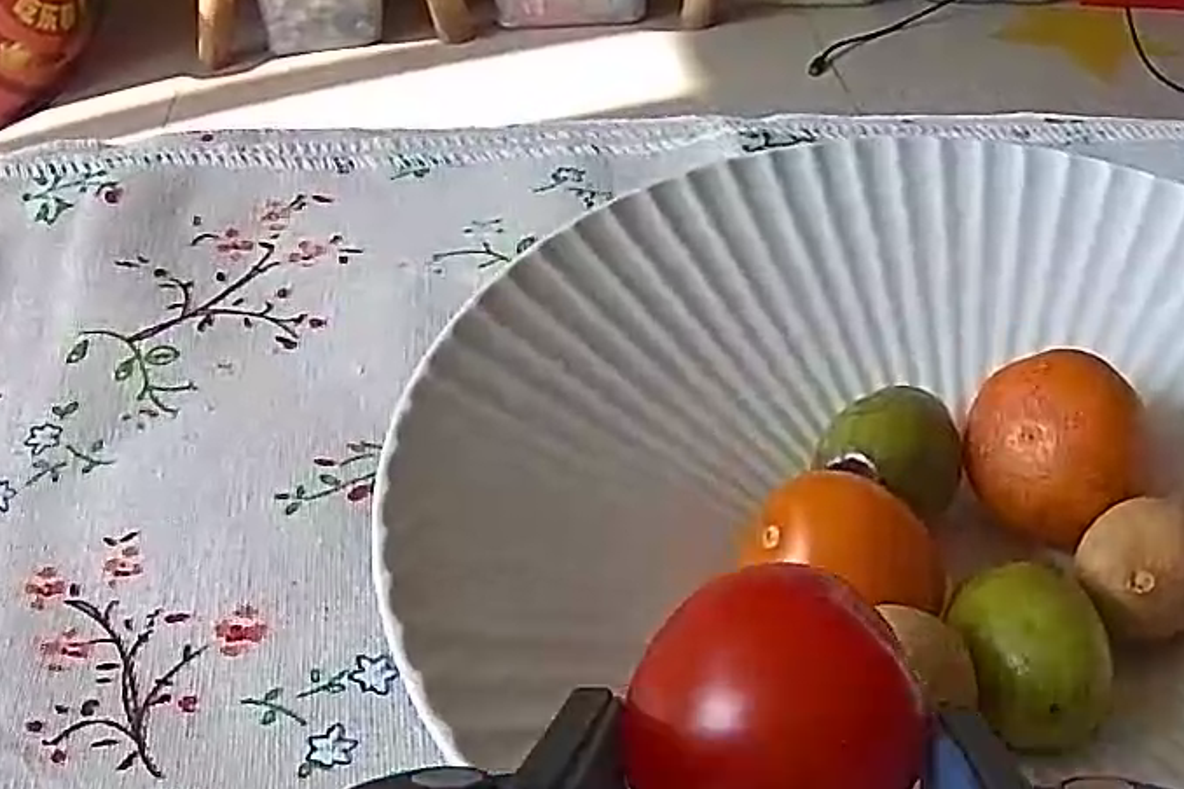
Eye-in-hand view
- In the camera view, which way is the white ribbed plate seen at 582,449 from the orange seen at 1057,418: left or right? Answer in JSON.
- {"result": "left"}
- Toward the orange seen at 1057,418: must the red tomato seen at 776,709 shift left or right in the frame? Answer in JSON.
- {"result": "right"}
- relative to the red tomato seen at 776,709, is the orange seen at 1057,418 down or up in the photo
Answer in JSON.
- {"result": "up"}
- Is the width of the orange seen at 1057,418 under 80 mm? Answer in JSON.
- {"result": true}
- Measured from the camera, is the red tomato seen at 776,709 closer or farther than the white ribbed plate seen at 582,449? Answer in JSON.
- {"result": "closer"}
